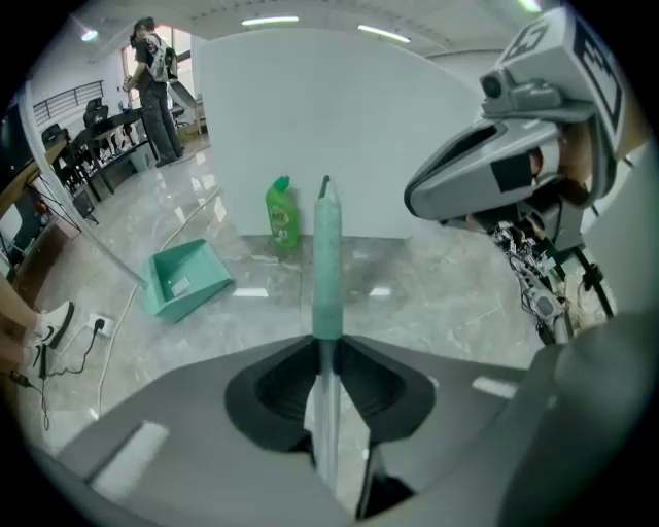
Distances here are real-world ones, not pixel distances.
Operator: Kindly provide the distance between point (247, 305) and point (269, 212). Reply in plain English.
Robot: Straight line: 9.6 inches.
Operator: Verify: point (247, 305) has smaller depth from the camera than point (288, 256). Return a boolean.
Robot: true
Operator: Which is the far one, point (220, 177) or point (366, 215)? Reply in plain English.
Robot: My answer is point (366, 215).
